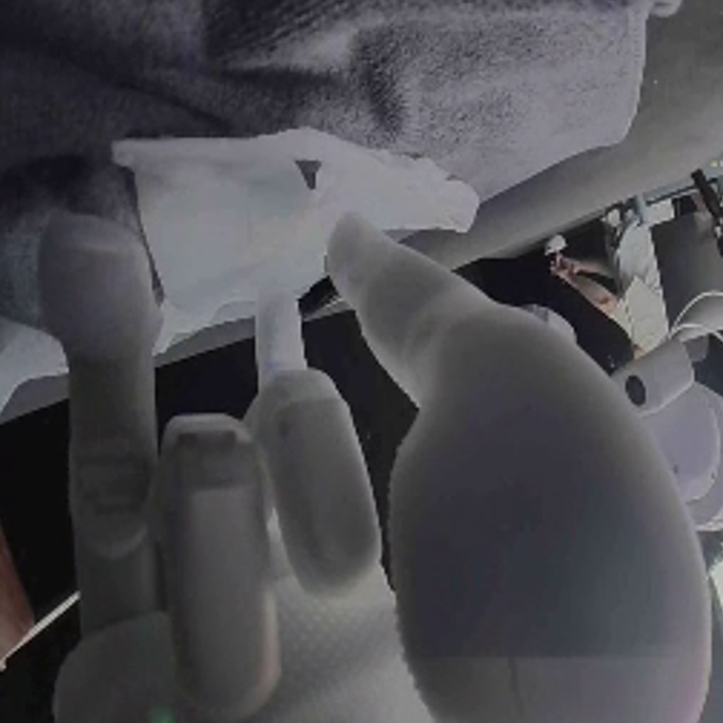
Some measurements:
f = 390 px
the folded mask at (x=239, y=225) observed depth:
126 millimeters
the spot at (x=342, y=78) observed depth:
78 millimeters
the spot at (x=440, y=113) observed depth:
98 millimeters
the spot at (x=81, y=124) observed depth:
44 millimeters
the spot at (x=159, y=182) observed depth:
82 millimeters
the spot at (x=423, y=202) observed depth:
179 millimeters
